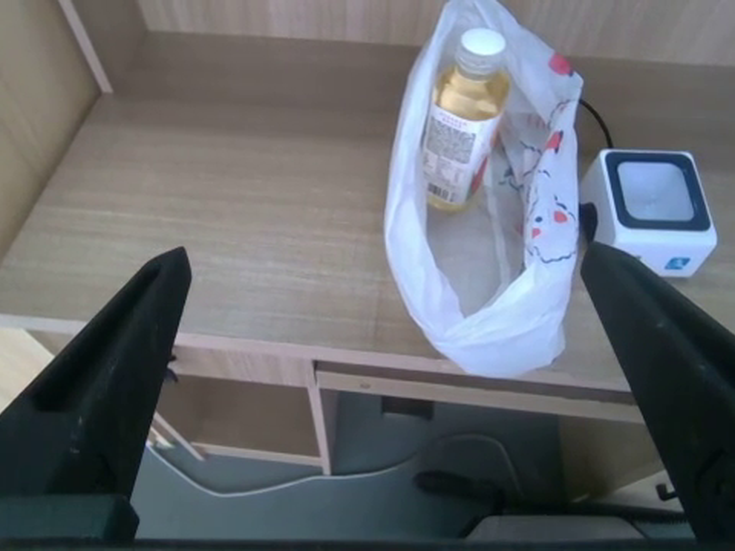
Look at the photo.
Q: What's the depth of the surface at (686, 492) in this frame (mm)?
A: From where the picture was taken, the surface at (686, 492) is about 93 millimeters away.
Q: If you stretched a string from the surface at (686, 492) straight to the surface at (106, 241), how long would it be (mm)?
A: The surface at (686, 492) and the surface at (106, 241) sit about 507 millimeters from each other.
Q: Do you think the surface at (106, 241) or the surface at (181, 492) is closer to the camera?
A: Weighing the surface at (106, 241) against the surface at (181, 492) for camera distance, the nearer is the surface at (106, 241).
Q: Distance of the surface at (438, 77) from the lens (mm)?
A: Measured from the camera, the surface at (438, 77) is 443 millimeters away.
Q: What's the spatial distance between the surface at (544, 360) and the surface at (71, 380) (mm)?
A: Taking depth into account, the surface at (544, 360) and the surface at (71, 380) are 379 millimeters apart.
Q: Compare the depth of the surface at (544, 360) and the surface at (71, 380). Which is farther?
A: Of the surface at (544, 360) and the surface at (71, 380), the more remote from the camera is the surface at (544, 360).
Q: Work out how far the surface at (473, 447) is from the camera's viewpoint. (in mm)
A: From the lens, the surface at (473, 447) is about 1055 millimeters away.
